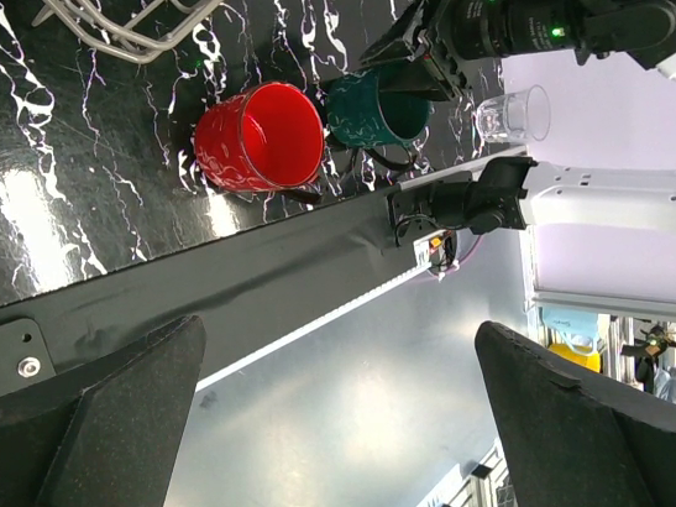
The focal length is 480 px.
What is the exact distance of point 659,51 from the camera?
13.50 inches

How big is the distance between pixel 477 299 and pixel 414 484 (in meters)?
0.303

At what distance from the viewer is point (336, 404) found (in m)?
0.578

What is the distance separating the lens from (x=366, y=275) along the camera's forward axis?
60.2 centimetres

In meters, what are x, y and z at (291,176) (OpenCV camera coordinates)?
(-0.042, -0.069, 0.434)

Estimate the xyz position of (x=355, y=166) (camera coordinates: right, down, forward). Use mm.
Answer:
(21, -105, 584)

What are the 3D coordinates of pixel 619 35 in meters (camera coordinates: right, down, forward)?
(0.200, -0.155, 0.337)

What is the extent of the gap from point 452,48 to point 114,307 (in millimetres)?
370

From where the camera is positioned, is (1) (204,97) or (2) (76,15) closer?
(2) (76,15)

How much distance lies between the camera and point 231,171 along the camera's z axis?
0.414m

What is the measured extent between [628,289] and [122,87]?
2.747ft

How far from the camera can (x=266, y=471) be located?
20.00 inches

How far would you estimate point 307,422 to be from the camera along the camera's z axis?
545mm

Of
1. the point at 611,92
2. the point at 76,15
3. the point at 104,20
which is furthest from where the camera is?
the point at 611,92

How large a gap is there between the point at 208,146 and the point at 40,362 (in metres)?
0.213

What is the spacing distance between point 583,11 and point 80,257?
0.425 meters

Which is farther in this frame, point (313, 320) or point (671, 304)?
point (671, 304)

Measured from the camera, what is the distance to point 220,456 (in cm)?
46.9

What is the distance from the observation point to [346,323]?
581 mm

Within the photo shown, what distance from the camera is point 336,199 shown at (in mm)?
566

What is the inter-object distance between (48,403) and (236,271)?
402 mm

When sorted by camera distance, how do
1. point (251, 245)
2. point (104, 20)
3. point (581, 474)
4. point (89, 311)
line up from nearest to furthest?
point (581, 474) < point (104, 20) < point (89, 311) < point (251, 245)

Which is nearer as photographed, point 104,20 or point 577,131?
point 104,20
